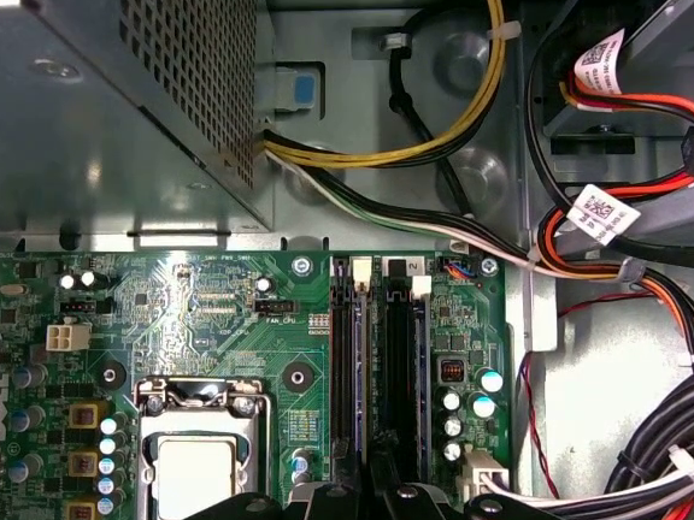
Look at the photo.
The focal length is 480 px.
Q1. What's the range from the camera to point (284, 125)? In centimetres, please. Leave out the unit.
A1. 20.8

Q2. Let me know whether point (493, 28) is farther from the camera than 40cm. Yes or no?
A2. No

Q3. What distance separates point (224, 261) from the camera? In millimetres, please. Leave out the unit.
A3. 190

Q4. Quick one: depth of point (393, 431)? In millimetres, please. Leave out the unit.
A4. 163

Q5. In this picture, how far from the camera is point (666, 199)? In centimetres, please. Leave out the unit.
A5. 10.9

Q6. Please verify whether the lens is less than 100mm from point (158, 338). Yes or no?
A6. No

